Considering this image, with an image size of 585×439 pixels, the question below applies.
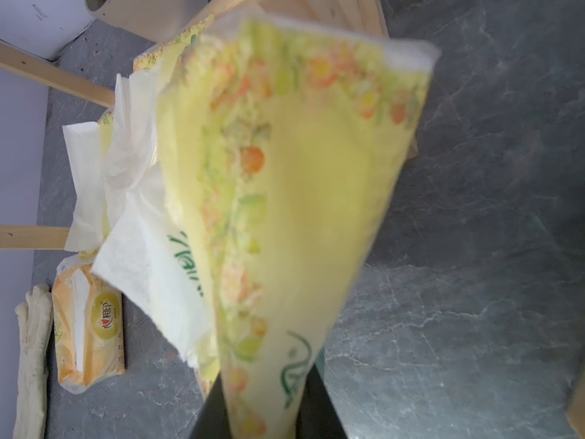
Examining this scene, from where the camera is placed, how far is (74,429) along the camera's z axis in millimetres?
361

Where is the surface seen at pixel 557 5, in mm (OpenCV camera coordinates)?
(125, -95, 150)

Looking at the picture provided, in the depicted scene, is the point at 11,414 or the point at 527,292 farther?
the point at 11,414

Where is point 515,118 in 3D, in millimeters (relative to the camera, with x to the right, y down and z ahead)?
(108, -47, 155)

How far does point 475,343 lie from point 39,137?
76.0cm

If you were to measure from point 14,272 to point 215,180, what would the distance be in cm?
68.7

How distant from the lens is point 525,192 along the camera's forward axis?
0.495 ft

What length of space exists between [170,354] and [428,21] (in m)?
0.316

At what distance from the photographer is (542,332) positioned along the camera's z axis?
14.5cm

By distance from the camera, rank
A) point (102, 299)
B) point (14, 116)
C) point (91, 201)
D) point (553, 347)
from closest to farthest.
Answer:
point (553, 347), point (91, 201), point (102, 299), point (14, 116)

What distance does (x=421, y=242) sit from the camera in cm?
17.2

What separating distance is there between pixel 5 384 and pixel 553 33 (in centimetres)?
80.8

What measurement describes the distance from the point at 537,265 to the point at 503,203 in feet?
0.096

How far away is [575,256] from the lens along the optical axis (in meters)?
0.141

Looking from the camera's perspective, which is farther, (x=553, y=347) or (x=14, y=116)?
(x=14, y=116)

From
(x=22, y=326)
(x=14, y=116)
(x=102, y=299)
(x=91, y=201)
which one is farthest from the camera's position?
(x=14, y=116)

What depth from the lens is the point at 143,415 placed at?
28.7 centimetres

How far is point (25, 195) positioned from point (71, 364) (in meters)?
0.403

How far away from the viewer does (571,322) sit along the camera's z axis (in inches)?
5.52

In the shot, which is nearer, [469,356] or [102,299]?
[469,356]

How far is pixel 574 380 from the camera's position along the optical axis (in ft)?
0.452

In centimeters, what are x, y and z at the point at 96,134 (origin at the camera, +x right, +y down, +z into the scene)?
(-17.9, -7.2, 24.8)

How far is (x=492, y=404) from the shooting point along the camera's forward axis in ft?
0.496
